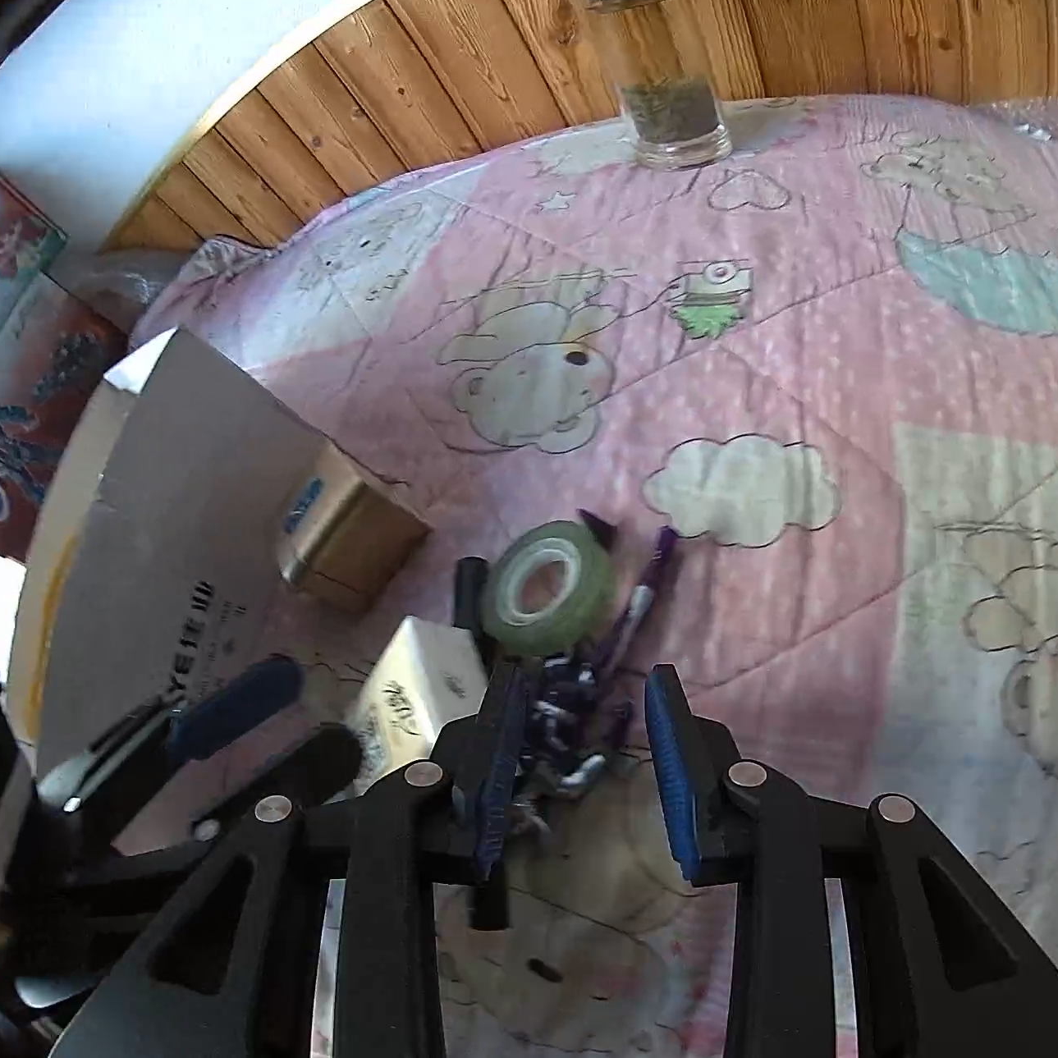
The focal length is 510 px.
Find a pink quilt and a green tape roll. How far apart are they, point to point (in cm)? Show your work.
Pink quilt: at (918, 363), depth ≈ 16.0 cm
Green tape roll: at (543, 629), depth ≈ 16.2 cm
Difference in the image plane ≈ 17.8 cm
Depth difference = 16.2 - 16.0 = 0.2 cm
Straight-line distance = sqrt(difference in the image plane^2 + depth difference^2) = sqrt(17.8^2 + 0.2^2) = 17.8 cm
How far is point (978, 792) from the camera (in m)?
0.105
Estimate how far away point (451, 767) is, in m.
0.083
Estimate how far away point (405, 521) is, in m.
0.198
